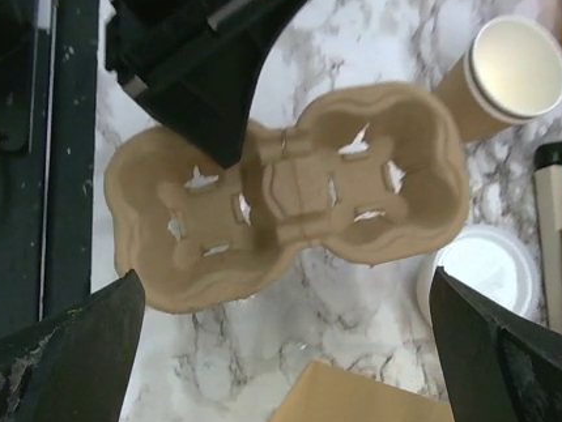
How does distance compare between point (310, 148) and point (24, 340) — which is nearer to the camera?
point (24, 340)

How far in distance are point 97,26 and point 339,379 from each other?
35.4 cm

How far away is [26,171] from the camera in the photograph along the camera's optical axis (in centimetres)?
41.0

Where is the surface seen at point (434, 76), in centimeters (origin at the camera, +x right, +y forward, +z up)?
(15.5, 51.3, 13.6)

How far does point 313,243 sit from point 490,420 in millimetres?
193

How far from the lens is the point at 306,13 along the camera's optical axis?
1.627 ft

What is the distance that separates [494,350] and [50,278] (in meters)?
0.37

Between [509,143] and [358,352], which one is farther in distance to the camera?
[509,143]

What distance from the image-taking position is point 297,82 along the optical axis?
0.48 m

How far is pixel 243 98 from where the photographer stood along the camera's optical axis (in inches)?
10.75

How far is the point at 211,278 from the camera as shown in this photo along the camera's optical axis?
289 millimetres

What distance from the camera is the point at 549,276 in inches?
18.73

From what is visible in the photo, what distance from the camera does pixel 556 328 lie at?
18.20 inches

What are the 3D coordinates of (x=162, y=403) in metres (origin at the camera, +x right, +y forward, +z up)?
(-0.090, 0.393, -0.147)

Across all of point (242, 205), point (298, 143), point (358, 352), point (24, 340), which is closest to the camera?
point (24, 340)

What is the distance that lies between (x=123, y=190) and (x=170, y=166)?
0.105 feet

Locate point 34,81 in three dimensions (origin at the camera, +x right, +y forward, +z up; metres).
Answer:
(-0.200, 0.425, 0.105)

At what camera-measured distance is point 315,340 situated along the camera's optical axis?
42.9 centimetres

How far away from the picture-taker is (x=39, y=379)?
9.3 centimetres

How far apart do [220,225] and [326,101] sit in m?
0.10

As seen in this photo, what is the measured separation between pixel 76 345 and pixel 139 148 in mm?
194

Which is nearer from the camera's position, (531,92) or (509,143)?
(531,92)

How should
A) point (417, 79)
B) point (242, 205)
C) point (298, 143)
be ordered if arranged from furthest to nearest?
1. point (417, 79)
2. point (242, 205)
3. point (298, 143)
